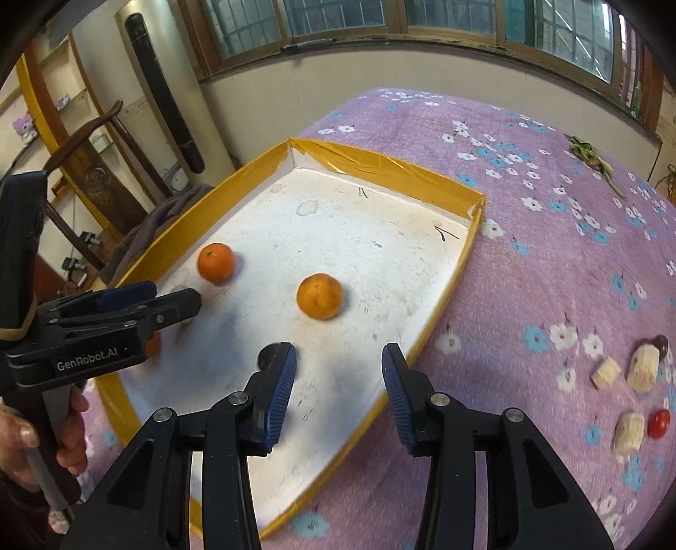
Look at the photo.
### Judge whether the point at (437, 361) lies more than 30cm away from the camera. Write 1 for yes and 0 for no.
0

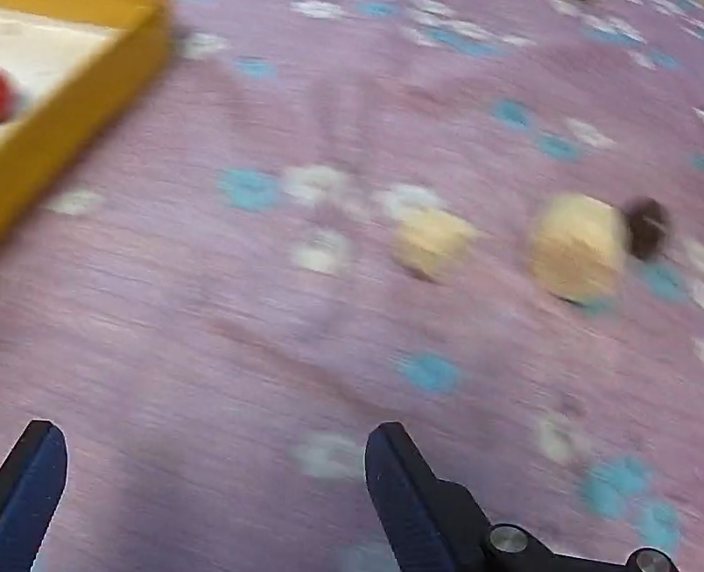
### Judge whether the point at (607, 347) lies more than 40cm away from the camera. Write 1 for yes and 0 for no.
0

